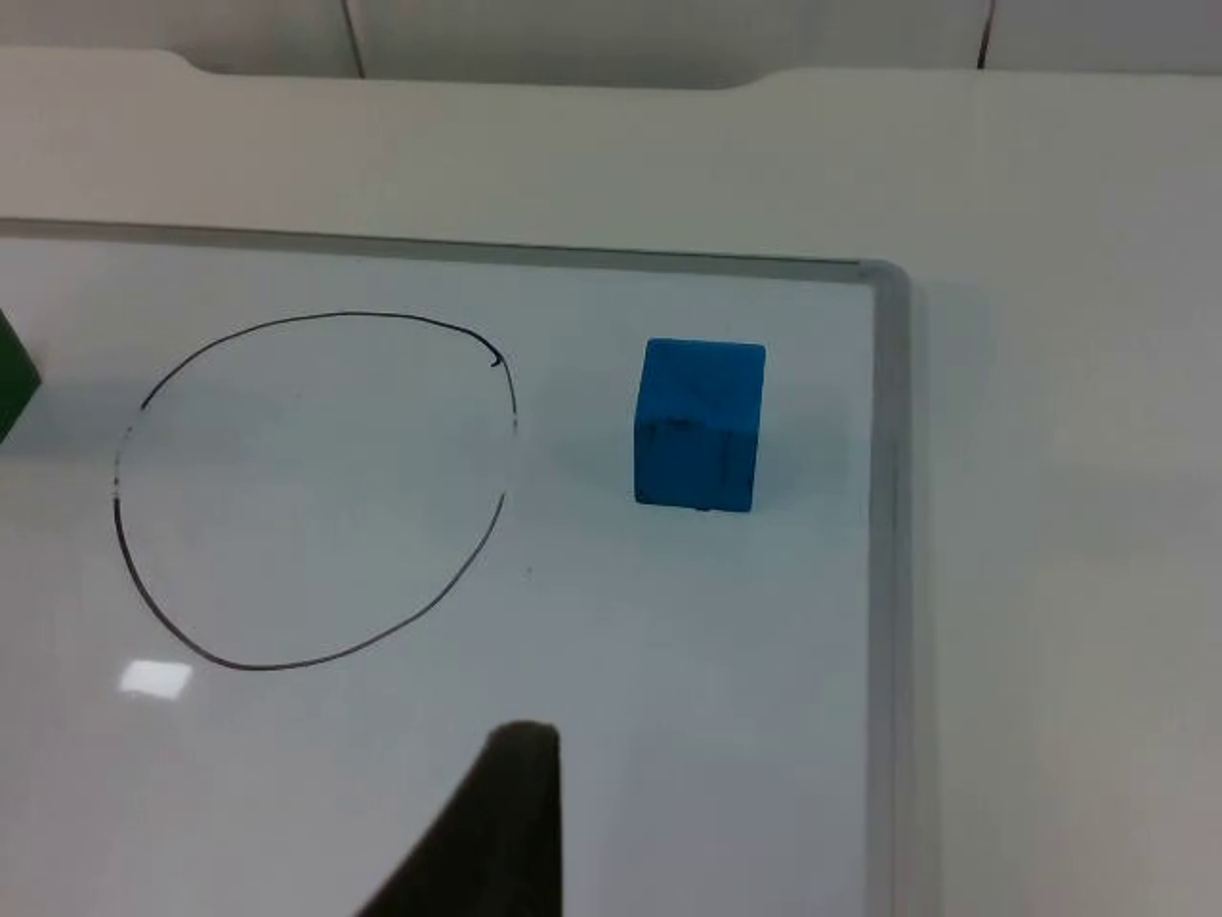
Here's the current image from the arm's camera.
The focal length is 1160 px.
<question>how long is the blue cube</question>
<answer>6.9 cm</answer>
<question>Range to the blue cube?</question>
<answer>44.2 cm</answer>
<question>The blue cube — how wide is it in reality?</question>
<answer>4.7 cm</answer>
